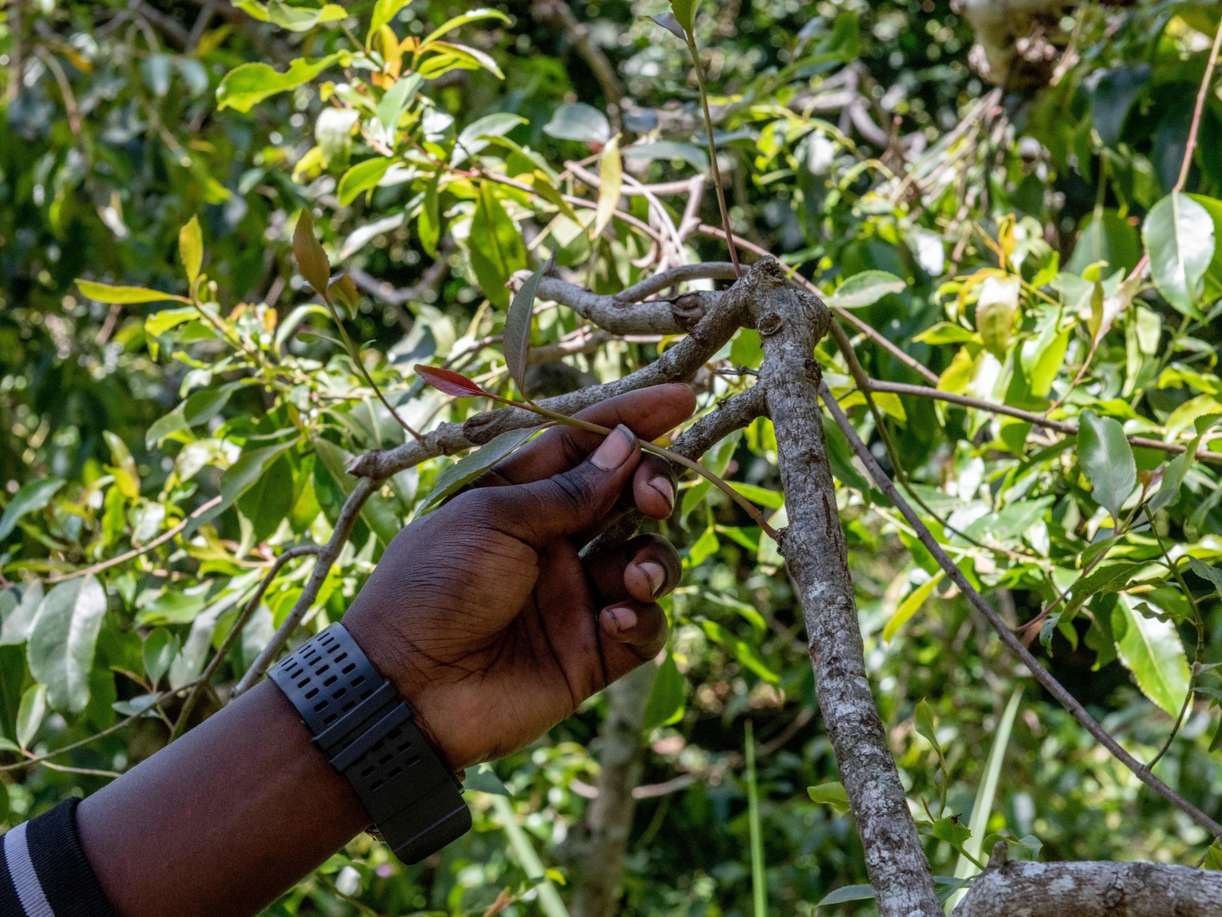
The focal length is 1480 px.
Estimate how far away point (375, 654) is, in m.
0.43
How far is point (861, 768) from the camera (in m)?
0.32
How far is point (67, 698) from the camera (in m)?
0.53
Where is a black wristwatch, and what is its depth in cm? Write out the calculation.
Location: (374, 744)
Edge pixels: (303, 643), (445, 844)
Size in pixels = sqrt((445 - 303)^2 + (844 - 643)^2) = 246 px
True size ≈ 7.0 cm
Distance = focal length * true size / size in pixels = 1480 * 7.0 / 246 = 42.1 cm
